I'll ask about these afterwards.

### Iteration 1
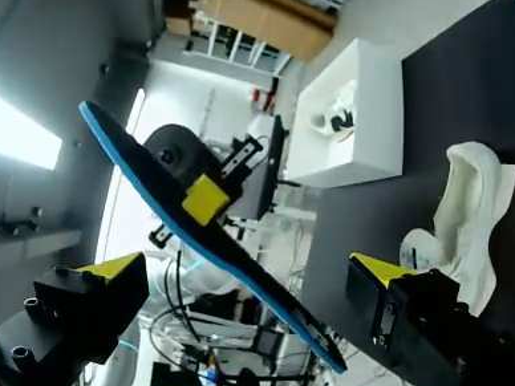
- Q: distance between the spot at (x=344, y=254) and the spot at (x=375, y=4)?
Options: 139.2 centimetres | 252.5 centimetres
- 252.5 centimetres

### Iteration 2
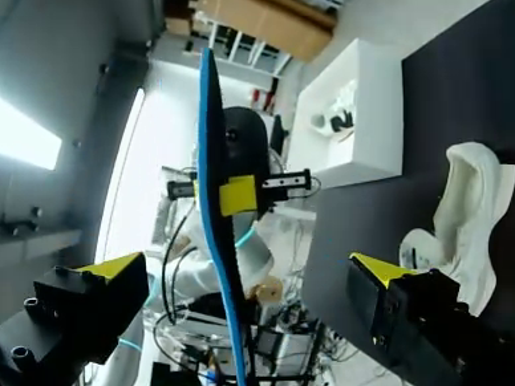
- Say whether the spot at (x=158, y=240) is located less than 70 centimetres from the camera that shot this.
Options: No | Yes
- No

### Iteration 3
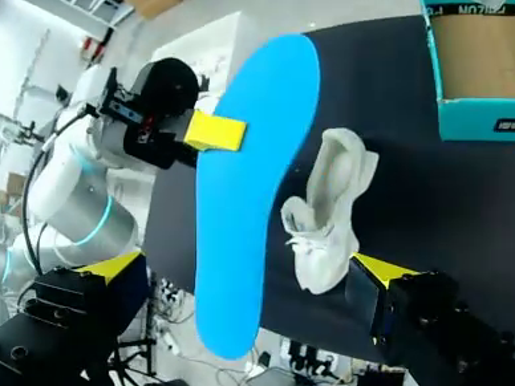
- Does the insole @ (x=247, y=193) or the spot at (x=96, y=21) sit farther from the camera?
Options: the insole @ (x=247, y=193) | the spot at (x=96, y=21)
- the spot at (x=96, y=21)
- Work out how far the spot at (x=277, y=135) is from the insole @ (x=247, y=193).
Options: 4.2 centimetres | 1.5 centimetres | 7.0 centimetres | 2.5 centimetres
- 4.2 centimetres
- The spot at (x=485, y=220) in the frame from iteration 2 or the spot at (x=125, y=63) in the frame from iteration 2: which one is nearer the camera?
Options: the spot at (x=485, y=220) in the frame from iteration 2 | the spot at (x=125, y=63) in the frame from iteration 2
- the spot at (x=485, y=220) in the frame from iteration 2
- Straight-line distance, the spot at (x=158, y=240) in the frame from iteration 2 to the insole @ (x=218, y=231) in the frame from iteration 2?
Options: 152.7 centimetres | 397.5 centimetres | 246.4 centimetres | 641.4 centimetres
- 152.7 centimetres
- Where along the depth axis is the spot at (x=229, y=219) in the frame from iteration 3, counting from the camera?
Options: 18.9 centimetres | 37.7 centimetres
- 18.9 centimetres
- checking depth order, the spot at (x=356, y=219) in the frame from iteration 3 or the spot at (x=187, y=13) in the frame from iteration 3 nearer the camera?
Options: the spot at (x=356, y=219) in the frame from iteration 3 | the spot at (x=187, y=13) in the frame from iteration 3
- the spot at (x=356, y=219) in the frame from iteration 3
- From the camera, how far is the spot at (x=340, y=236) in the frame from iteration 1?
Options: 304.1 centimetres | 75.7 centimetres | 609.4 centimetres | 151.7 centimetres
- 75.7 centimetres
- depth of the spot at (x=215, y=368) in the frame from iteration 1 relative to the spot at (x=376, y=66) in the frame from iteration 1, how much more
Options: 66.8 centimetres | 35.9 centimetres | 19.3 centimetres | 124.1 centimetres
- 124.1 centimetres
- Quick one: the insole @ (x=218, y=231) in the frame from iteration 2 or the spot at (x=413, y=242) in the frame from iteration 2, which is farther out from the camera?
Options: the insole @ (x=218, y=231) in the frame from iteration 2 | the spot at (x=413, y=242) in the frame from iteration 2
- the spot at (x=413, y=242) in the frame from iteration 2
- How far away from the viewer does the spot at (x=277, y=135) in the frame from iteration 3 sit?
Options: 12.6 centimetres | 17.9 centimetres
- 17.9 centimetres
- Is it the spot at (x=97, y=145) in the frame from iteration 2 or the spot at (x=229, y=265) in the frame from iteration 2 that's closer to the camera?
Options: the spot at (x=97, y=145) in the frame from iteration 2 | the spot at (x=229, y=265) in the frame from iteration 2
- the spot at (x=229, y=265) in the frame from iteration 2
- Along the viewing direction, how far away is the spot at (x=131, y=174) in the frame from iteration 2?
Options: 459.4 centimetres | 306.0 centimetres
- 459.4 centimetres
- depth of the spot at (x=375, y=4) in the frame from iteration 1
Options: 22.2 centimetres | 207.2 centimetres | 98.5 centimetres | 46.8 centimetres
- 207.2 centimetres
